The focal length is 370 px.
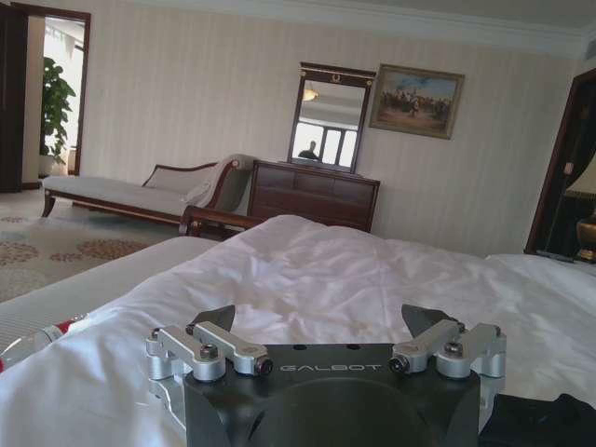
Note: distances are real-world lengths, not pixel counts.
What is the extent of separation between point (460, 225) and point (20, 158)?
4.752m

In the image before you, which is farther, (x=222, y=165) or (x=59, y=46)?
(x=59, y=46)

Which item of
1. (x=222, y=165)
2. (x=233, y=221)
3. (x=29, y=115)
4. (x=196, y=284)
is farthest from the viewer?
(x=29, y=115)

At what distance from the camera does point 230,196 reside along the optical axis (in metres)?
3.284

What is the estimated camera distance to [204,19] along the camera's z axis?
356.9cm

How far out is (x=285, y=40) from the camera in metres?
3.512

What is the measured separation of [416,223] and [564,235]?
1.242m

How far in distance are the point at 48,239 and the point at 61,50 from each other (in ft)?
10.246

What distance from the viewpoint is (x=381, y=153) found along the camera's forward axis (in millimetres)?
3549

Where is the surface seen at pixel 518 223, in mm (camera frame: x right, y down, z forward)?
(2080, -43, 3471)

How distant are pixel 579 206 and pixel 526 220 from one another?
0.452 m

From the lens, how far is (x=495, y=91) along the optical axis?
334.0 cm

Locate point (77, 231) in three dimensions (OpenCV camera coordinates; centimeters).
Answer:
(-185.3, 3.3, 305.6)

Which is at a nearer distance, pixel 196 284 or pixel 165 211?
pixel 196 284

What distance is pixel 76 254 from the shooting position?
8.253 ft

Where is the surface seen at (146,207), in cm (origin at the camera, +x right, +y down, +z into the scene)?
(-131.9, -17.6, 317.0)

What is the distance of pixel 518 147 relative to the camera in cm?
338.0

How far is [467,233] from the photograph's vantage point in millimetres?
3547

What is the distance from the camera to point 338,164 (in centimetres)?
358.9

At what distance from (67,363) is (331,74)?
11.406ft

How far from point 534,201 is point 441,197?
83.9cm

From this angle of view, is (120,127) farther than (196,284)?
Yes

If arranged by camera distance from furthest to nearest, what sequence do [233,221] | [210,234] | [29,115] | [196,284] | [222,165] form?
[29,115], [210,234], [222,165], [233,221], [196,284]
